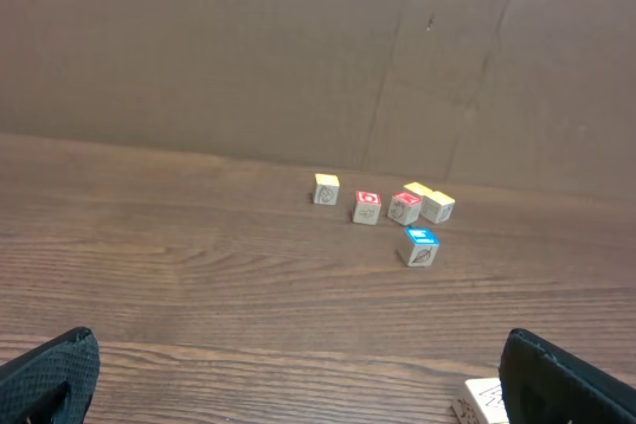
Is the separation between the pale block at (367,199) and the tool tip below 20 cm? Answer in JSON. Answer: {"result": false}
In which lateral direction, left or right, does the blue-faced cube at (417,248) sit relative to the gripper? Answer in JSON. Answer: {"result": "right"}
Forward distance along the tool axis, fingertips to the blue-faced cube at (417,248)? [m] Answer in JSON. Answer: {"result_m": 0.280}
